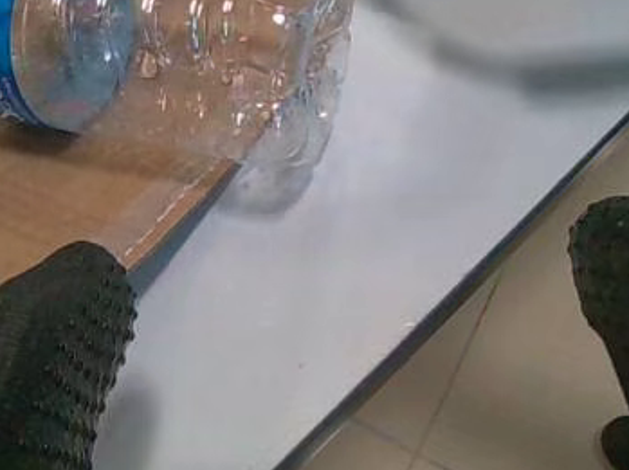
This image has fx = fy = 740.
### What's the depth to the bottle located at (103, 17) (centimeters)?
About 16.1 cm from the camera.

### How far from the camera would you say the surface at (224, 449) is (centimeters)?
16.4 cm or so.

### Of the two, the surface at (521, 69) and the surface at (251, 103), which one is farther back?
The surface at (521, 69) is the more distant one.

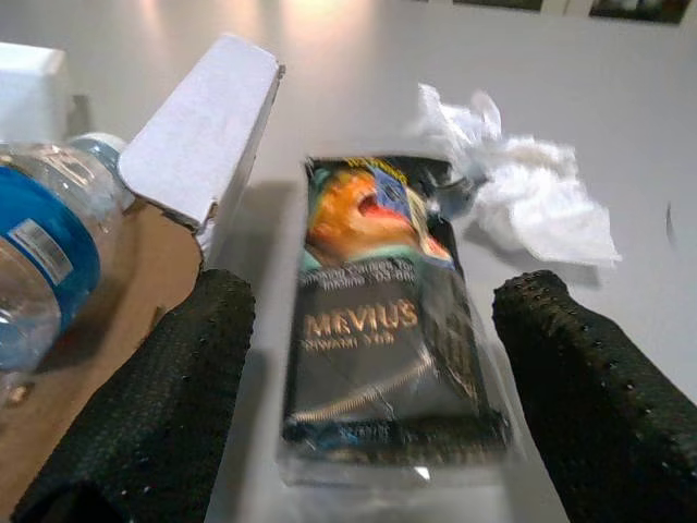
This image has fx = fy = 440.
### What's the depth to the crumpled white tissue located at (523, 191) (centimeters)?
About 15.1 cm from the camera.

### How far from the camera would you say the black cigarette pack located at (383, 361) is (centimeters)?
9.7 cm or so.

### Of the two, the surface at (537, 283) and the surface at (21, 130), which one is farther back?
The surface at (21, 130) is the more distant one.

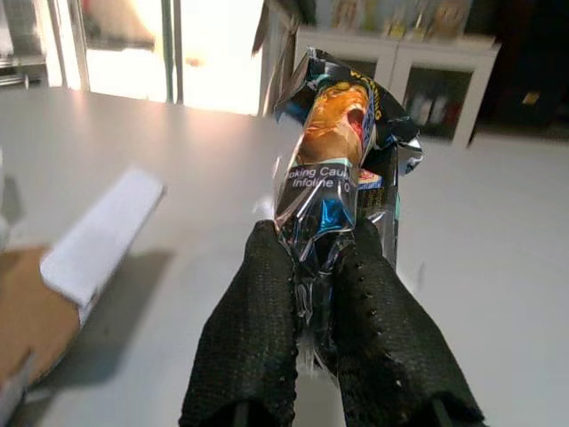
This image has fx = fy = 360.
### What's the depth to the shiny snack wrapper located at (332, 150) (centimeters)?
About 9.7 cm from the camera.

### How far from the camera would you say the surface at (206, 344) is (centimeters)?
6.2 cm or so.

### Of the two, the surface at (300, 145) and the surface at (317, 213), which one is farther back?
The surface at (300, 145) is the more distant one.

